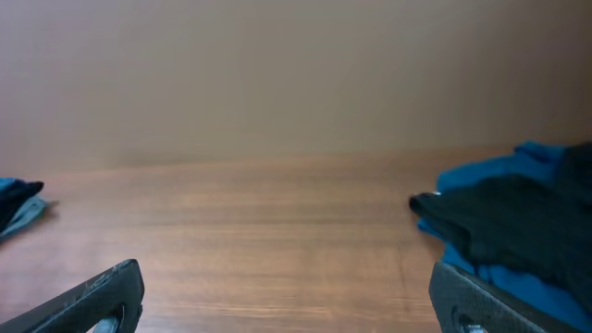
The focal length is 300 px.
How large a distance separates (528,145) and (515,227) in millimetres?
263

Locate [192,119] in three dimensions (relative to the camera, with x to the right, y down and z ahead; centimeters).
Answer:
(-20.8, -9.5, 62.1)

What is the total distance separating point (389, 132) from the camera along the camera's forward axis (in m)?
0.59

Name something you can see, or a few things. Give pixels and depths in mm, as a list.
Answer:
- plain wall (277,75): 560 mm

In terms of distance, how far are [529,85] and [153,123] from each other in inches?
28.43

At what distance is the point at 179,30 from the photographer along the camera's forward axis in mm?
540

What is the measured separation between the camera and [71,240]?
454 mm

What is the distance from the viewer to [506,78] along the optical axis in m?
0.52

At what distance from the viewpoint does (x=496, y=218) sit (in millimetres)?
345

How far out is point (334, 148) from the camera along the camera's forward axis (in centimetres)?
61.7

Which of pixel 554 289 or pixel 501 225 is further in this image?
pixel 501 225

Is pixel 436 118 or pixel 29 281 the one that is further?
pixel 436 118

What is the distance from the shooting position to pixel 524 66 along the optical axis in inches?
19.93

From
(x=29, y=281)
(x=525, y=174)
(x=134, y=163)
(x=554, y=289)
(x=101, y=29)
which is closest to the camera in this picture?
(x=554, y=289)

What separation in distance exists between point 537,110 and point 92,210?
0.82 metres

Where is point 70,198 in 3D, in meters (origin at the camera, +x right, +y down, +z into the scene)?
(-0.436, 0.065, 0.583)

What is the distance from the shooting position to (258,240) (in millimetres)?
403

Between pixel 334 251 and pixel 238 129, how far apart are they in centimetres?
35.0
